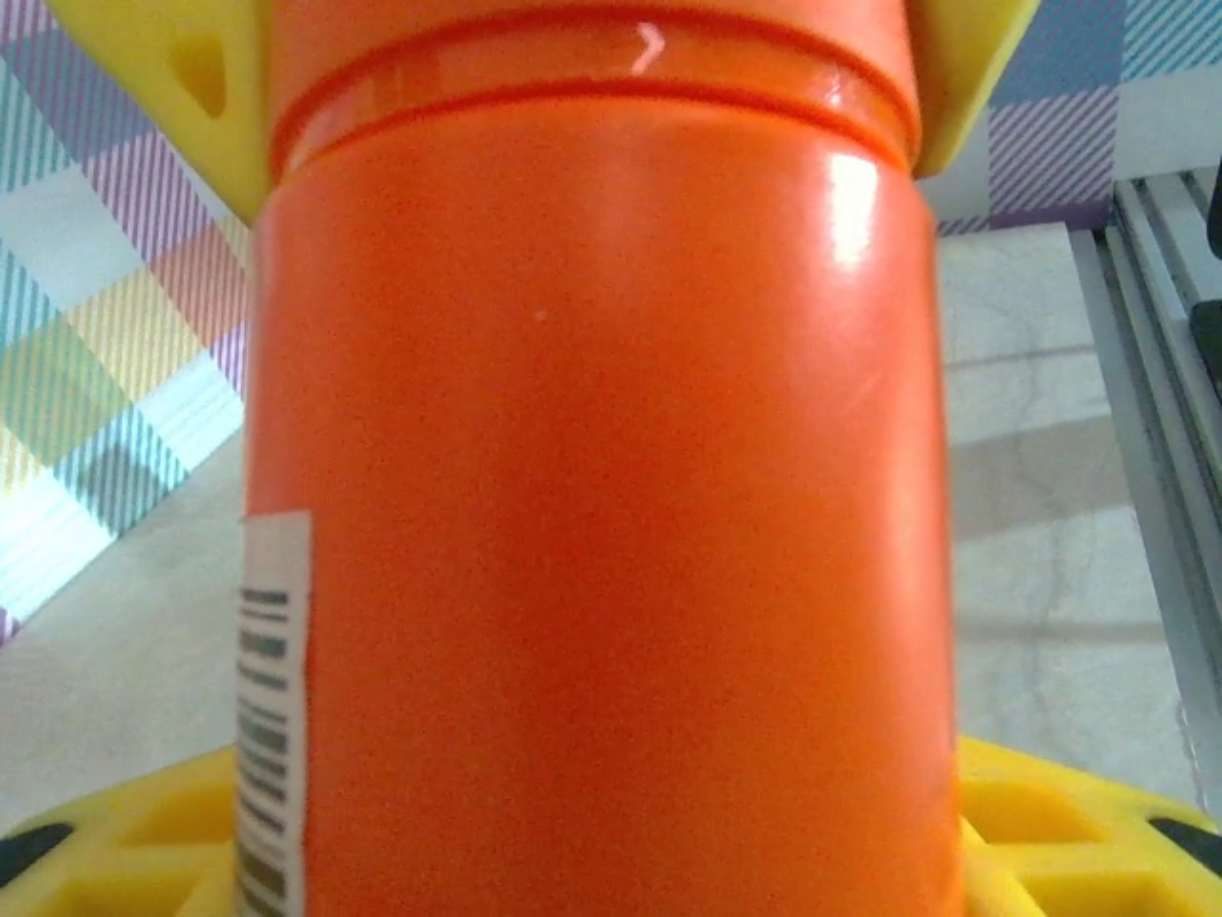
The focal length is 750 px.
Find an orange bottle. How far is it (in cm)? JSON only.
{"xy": [596, 610], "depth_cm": 4.5}
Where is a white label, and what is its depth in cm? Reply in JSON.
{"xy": [273, 602], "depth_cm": 5.1}
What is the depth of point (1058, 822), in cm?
6.4
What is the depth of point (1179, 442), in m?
0.387
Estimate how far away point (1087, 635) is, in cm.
30.3
